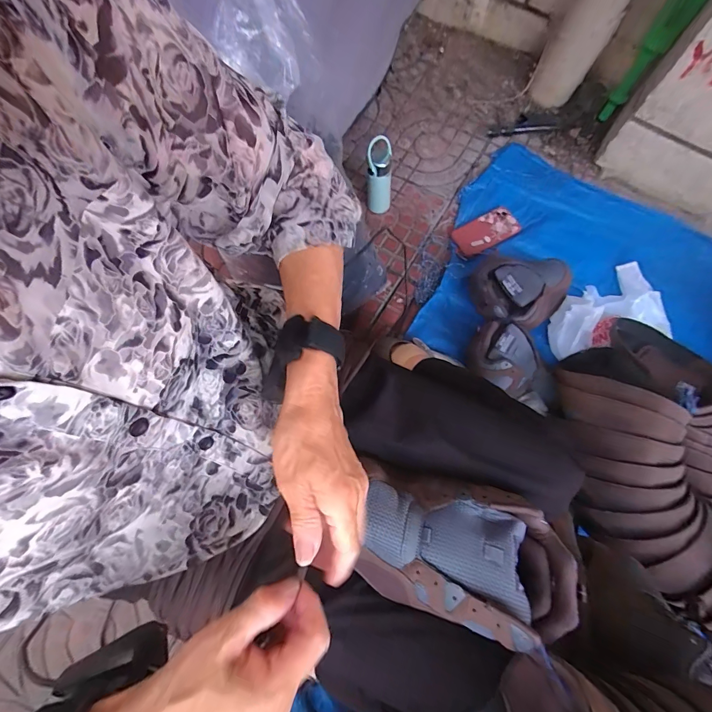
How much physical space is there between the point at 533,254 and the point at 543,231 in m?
0.07

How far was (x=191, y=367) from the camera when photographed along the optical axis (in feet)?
0.87

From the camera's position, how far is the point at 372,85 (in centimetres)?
95.1

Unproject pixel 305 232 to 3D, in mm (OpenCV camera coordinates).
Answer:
(-39, -96, 278)

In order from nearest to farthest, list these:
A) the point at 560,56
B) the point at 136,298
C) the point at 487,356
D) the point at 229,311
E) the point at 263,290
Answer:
the point at 136,298 < the point at 229,311 < the point at 263,290 < the point at 487,356 < the point at 560,56

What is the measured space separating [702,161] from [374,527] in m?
1.09

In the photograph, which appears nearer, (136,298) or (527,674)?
(136,298)

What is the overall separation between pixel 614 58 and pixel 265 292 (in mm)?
1192

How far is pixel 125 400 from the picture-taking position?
0.21 metres

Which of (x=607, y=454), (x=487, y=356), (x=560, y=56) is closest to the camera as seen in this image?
(x=607, y=454)

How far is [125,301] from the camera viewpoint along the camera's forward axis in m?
0.20

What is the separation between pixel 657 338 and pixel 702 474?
0.27 m

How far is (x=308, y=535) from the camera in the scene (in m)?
0.23

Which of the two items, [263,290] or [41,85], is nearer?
[41,85]

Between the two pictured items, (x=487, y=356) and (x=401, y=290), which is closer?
(x=487, y=356)

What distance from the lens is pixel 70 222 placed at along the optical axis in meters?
0.17

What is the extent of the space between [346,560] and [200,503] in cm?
14.3

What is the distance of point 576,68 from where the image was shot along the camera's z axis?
3.042 feet

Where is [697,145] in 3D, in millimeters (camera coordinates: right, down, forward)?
(750, -463, 787)

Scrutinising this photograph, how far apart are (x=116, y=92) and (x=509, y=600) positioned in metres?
0.41

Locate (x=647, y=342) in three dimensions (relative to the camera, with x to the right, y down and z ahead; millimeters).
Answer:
(589, -28, 724)

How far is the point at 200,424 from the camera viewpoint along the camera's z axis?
295mm

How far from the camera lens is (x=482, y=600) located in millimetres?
276
